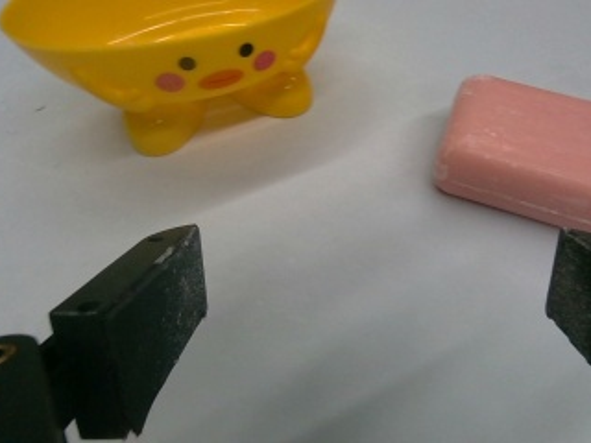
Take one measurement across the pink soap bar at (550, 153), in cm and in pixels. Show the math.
Real size ≈ 5.2 cm
Edges: (535, 218), (565, 96)
Size in pixels = sqrt((565 - 535)^2 + (218 - 96)^2) = 126 px
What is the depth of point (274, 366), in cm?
13.2
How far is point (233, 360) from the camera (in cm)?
13.2
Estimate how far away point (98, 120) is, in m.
0.189
